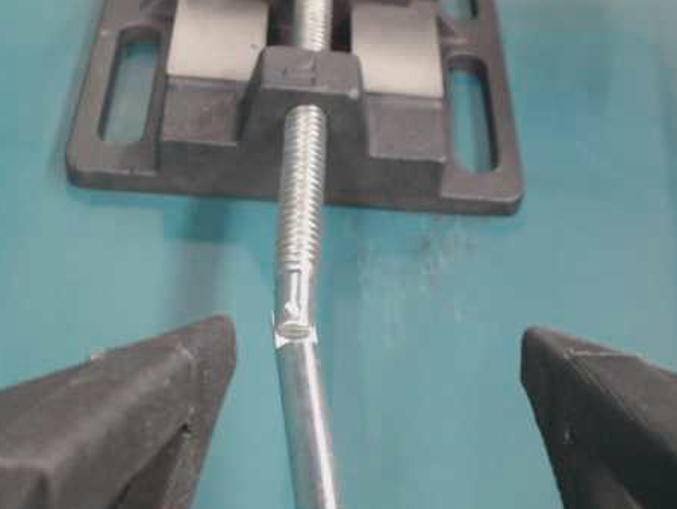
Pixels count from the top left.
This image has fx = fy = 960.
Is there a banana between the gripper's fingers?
No, there isn't
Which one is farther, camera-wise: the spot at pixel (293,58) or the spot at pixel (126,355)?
spot at pixel (293,58)
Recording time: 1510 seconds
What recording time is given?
1510 seconds
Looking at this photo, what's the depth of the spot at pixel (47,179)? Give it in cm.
34.7
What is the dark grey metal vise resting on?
A teal surface
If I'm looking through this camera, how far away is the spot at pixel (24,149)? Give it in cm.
35.5
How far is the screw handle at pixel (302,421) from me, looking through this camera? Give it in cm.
23.6
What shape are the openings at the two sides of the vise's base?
They are long slots with rounded ends.
